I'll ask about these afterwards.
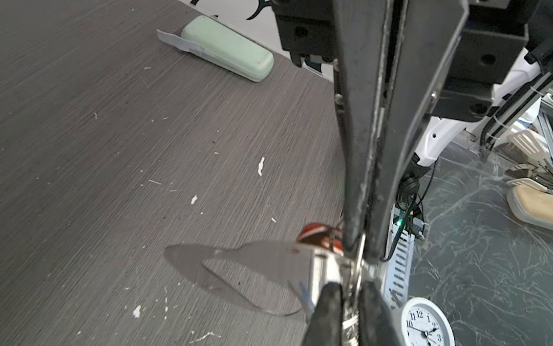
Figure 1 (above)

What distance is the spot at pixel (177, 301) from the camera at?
about 441mm
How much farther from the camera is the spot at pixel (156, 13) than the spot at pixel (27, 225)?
about 250mm
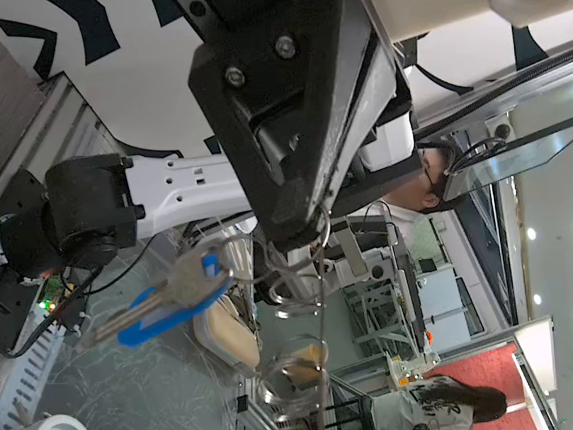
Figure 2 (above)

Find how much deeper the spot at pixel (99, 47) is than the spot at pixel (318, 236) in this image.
about 565mm
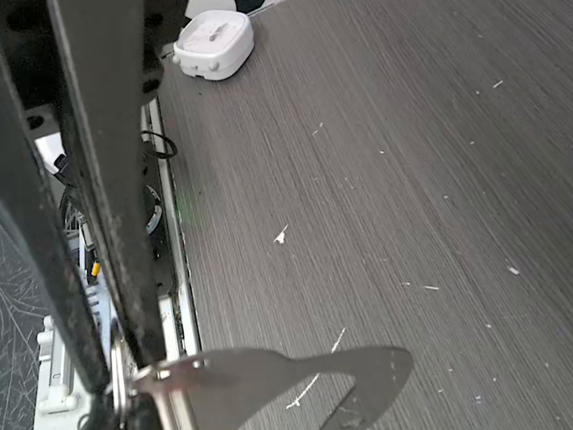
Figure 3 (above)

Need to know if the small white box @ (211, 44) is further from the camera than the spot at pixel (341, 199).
yep
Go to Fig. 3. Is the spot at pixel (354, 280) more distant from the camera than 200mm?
yep
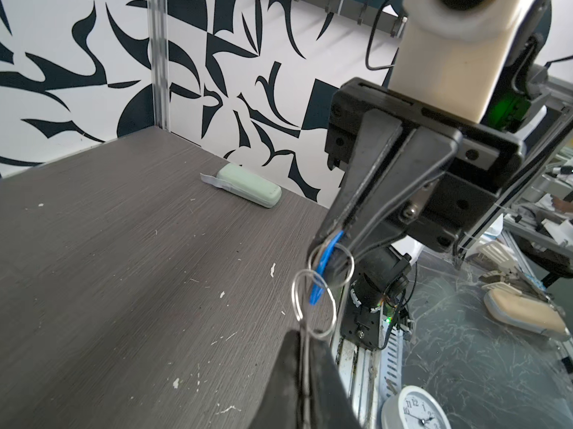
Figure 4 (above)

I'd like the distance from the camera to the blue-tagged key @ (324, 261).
about 99mm
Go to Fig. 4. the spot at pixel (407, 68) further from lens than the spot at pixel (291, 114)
nope
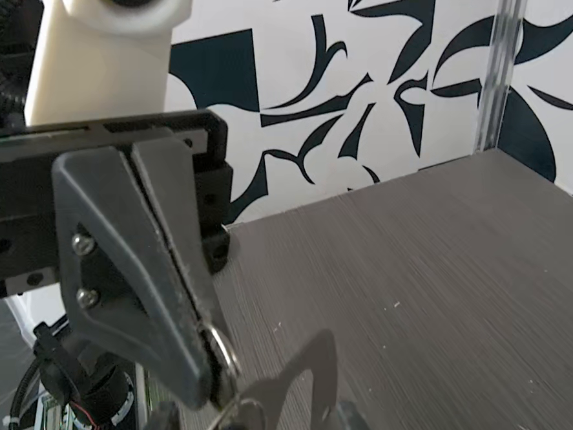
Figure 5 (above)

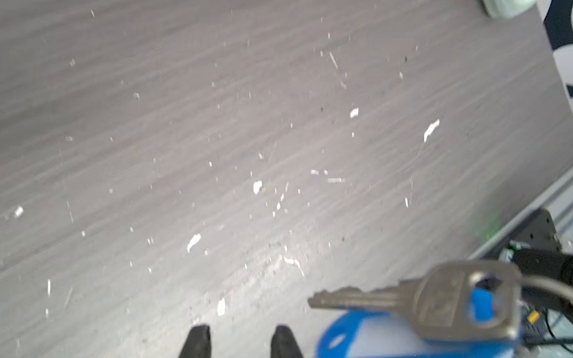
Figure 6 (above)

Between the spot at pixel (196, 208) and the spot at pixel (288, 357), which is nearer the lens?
the spot at pixel (288, 357)
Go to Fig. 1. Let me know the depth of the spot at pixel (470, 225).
about 590mm
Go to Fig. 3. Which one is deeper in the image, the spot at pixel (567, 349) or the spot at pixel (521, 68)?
the spot at pixel (521, 68)
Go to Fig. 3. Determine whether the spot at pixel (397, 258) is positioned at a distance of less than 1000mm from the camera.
yep
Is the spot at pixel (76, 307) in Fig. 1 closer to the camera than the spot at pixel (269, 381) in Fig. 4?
nope
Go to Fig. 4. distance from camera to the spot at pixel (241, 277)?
about 496mm
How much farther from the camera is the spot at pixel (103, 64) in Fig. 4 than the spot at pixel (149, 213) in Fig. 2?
200mm
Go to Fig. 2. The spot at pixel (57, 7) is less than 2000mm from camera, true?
yep
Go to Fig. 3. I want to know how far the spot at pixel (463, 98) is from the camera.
about 531mm
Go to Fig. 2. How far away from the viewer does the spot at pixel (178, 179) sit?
about 467mm
